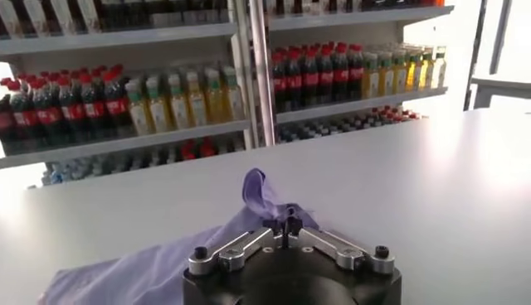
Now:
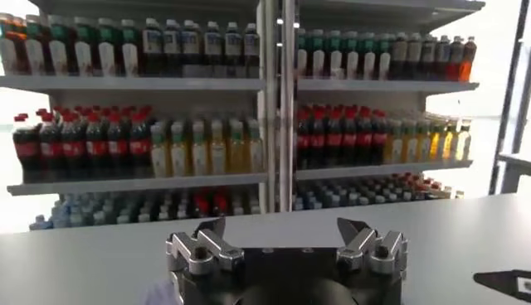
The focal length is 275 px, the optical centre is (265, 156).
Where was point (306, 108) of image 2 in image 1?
[282, 50]
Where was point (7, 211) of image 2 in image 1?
out of view
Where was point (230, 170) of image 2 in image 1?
[212, 120]
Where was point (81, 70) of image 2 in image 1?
[38, 30]
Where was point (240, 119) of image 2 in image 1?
[215, 68]
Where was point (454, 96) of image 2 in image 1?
[430, 23]
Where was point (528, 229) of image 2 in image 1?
[482, 137]
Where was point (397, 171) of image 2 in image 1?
[376, 104]
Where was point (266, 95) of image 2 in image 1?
[240, 39]
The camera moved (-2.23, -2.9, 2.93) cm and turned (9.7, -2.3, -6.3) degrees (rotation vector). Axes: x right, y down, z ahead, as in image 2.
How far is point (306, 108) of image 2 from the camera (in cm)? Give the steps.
Match in image 1: (282, 50)
Lens distortion: small
Without the rotation = (282, 50) rotated by (-9.7, 2.3, 6.3) degrees = (301, 103)
Shift in x = 301 - 306 = -5 px, too small to triangulate
Estimated depth ~ 126.7 cm
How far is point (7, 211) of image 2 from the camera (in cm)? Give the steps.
Match in image 1: out of view, so can't triangulate
Estimated depth ~ 119.3 cm
